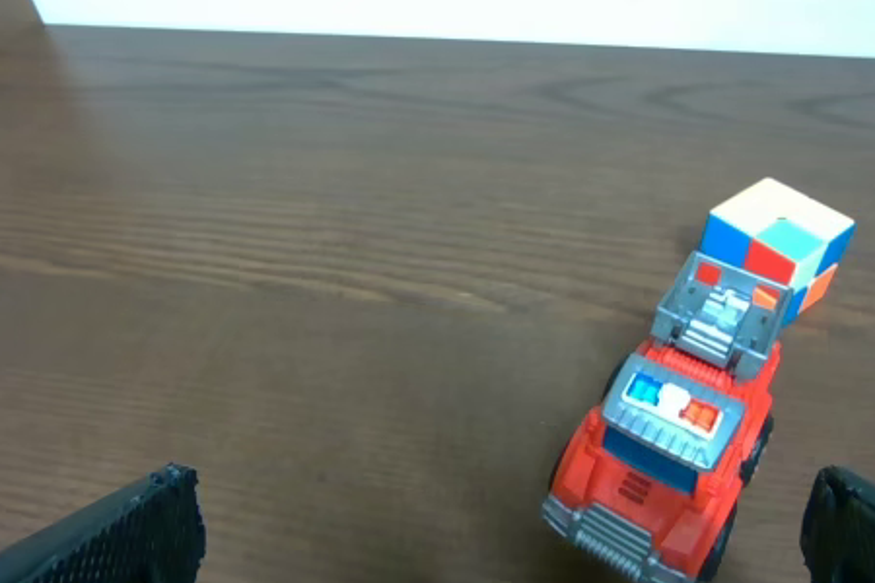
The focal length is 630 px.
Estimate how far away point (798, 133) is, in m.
0.459
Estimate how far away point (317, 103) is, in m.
0.503
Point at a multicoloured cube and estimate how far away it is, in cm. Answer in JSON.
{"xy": [774, 232], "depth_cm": 29.4}
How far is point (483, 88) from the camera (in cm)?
51.6
